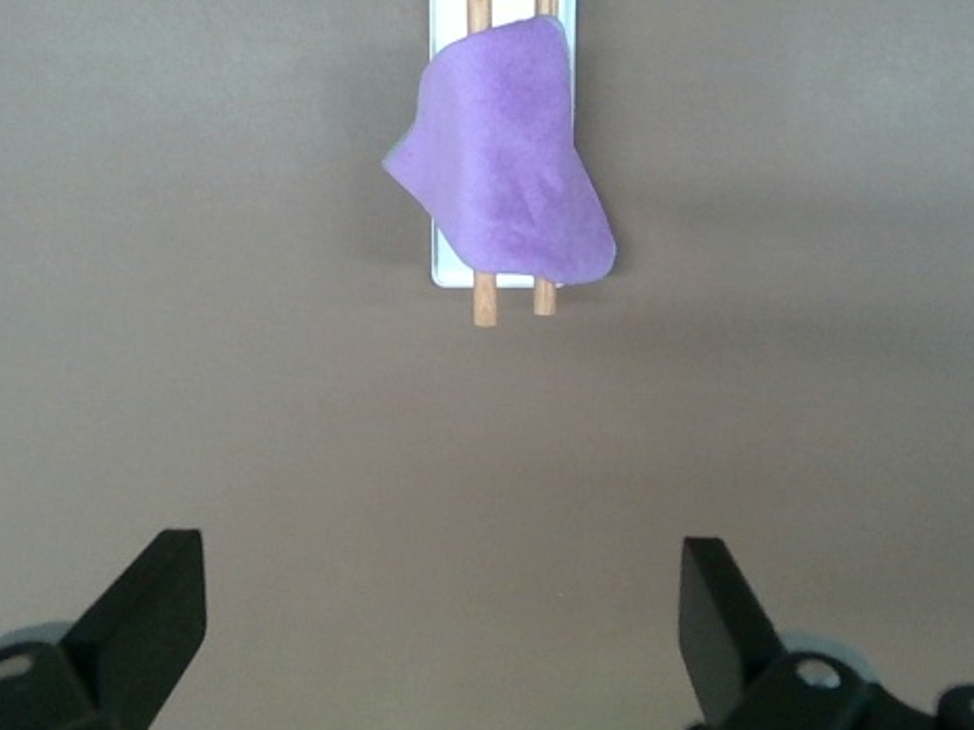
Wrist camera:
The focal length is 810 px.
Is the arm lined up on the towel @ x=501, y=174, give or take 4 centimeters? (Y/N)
N
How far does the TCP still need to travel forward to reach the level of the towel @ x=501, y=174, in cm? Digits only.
32.9
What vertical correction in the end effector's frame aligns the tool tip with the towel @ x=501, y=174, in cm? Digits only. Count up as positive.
9.4
